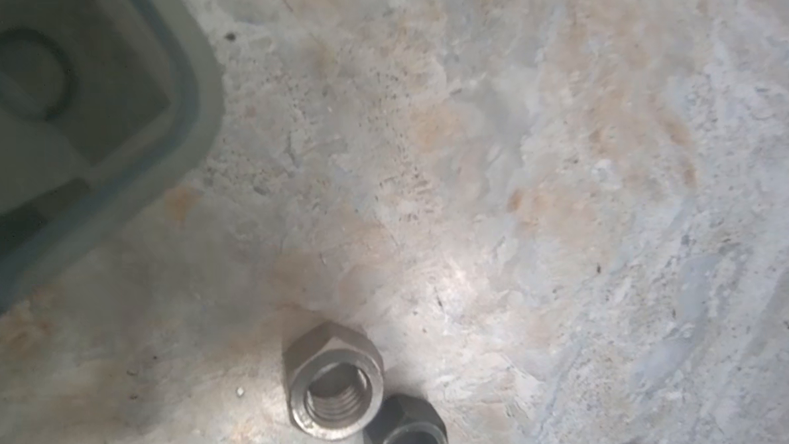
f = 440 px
(1) Check whether the width of the silver nut located at (331, 359) is under 6 centimetres. (Y/N)
Solution: Y
(2) For this image, determine the depth of the silver nut located at (331, 359). No need to be exact. Say it as you would aloud.
Solution: eleven centimetres
